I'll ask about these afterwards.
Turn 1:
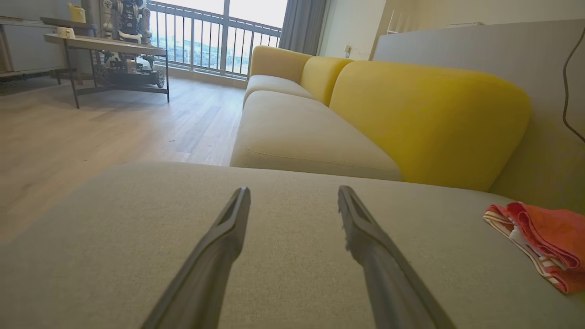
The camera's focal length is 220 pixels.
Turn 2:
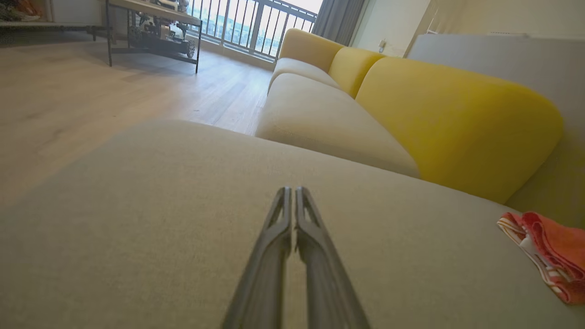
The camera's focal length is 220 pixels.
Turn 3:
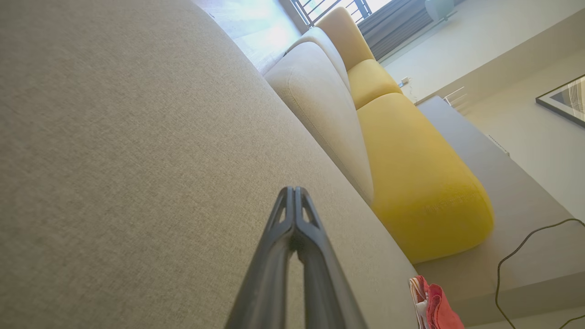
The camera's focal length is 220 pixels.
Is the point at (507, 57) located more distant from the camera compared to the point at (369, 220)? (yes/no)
yes
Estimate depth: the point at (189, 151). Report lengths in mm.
191 mm
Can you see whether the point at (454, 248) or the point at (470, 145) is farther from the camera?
the point at (470, 145)
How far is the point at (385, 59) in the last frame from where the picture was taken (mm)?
3230 mm
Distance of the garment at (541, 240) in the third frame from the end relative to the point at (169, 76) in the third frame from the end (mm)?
4187 mm
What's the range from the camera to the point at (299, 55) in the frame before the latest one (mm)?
2726 mm
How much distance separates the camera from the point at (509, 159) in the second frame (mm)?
676 mm
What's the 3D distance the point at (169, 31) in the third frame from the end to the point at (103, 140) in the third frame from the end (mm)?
3082 mm
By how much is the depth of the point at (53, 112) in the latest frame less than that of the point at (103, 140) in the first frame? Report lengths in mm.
1089 mm
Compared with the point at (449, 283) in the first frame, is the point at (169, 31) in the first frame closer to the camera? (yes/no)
no
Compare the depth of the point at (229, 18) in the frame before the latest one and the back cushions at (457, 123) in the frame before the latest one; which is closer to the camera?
the back cushions at (457, 123) in the frame before the latest one
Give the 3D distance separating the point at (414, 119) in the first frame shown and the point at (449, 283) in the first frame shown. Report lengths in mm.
669 mm
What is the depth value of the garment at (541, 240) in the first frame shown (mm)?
341 mm
